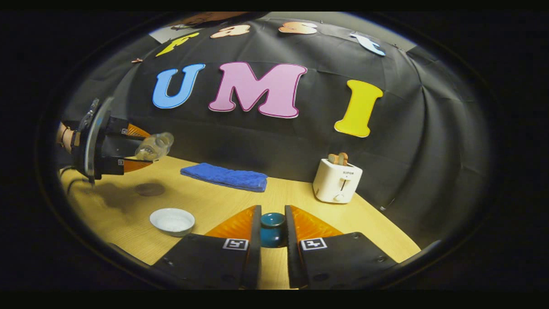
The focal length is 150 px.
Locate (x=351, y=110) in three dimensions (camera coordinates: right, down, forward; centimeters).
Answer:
(35.1, -22.7, 55.9)

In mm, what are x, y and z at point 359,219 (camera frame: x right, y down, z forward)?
(258, 223, 343)

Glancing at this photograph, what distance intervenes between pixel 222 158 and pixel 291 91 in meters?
0.487

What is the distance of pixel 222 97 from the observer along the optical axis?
23.45 inches

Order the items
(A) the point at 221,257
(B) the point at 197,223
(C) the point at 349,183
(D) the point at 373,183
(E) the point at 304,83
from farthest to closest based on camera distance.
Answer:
(D) the point at 373,183 → (E) the point at 304,83 → (C) the point at 349,183 → (B) the point at 197,223 → (A) the point at 221,257

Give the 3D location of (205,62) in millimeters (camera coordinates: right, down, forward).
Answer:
(-367, -561, 553)

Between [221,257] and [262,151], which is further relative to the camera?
[262,151]

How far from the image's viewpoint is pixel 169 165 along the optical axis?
0.583m

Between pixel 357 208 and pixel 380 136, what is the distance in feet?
1.371

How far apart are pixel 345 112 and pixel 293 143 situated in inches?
11.46

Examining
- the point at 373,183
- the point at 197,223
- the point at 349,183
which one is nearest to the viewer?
the point at 197,223

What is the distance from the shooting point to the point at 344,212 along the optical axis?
389 mm

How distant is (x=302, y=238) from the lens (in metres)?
0.080

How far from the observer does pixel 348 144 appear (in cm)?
60.4

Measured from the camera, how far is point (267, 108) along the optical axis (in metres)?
0.598

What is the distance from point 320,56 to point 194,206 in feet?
2.783

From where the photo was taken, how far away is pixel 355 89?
53.0cm

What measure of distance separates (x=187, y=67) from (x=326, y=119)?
80.4cm

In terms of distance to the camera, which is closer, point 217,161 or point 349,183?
point 349,183

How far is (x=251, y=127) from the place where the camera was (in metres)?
0.632

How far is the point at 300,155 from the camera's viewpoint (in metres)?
0.650

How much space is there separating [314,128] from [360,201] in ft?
1.323

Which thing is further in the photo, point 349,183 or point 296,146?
point 296,146
